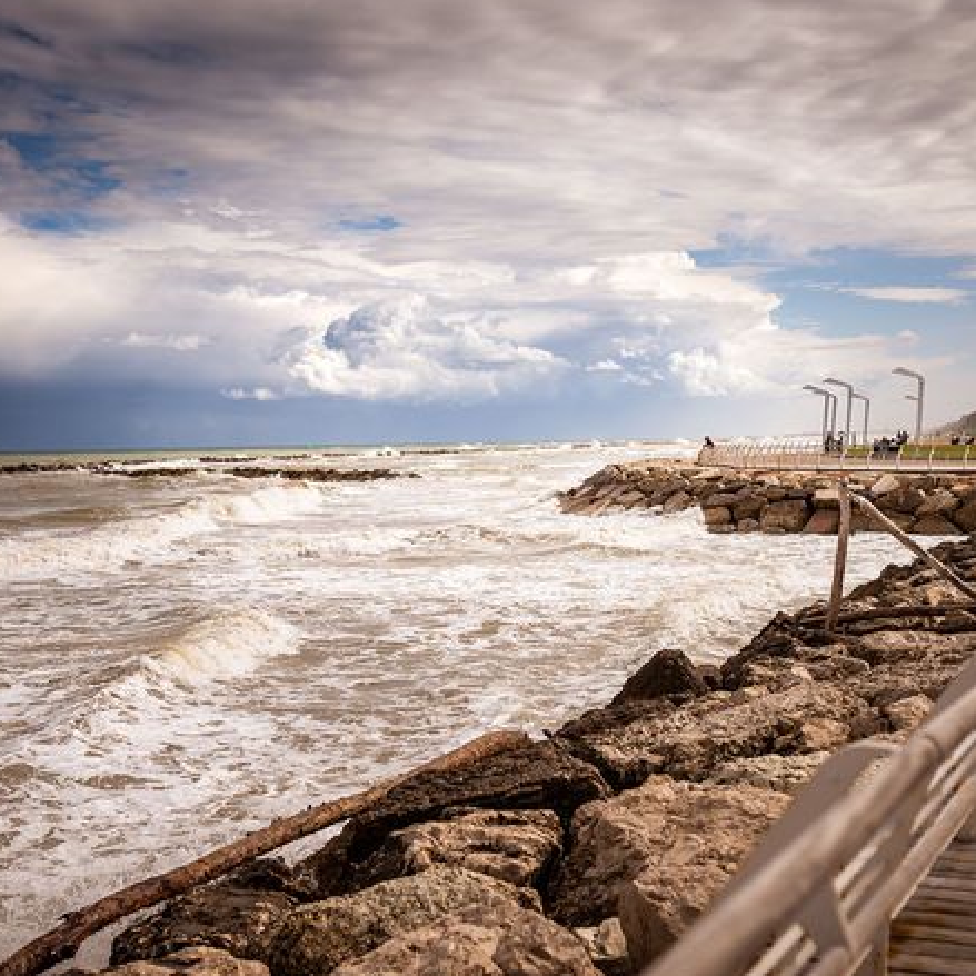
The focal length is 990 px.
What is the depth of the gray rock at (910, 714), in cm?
715.2
